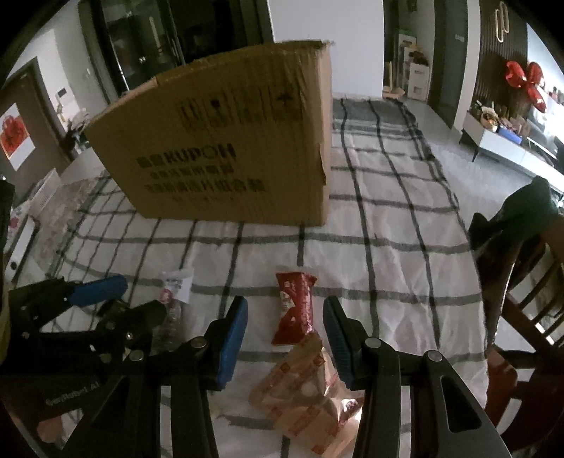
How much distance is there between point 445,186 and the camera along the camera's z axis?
8.13 inches

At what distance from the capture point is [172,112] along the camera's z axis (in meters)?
0.11

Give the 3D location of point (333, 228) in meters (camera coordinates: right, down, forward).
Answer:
(0.044, -0.013, 0.197)

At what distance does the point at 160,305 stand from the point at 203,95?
136 millimetres

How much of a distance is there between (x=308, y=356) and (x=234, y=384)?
0.07 m

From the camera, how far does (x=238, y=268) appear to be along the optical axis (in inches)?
7.28

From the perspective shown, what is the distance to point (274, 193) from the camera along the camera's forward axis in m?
0.17

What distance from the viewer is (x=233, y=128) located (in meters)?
0.12

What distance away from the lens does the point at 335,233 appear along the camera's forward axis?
193mm

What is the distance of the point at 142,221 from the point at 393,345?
0.31 meters

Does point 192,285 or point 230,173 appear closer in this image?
point 230,173

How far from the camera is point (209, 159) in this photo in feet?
0.48

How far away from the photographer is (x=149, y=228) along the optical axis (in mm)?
232

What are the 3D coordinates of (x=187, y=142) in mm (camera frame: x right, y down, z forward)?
(-71, -72, 134)

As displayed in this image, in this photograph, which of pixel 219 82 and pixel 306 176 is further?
pixel 306 176

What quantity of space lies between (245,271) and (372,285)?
10.5 centimetres

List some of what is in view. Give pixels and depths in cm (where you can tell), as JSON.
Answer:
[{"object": "red packet", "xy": [294, 307], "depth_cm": 14.2}, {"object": "dark green garment", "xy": [522, 204]}, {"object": "white basket", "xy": [46, 190]}, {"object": "checked tablecloth", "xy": [388, 247], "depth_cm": 17.7}, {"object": "brown cardboard box", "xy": [229, 148], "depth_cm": 13.6}, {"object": "tan packet", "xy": [307, 384], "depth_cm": 9.9}]

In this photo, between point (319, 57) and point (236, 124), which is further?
point (236, 124)
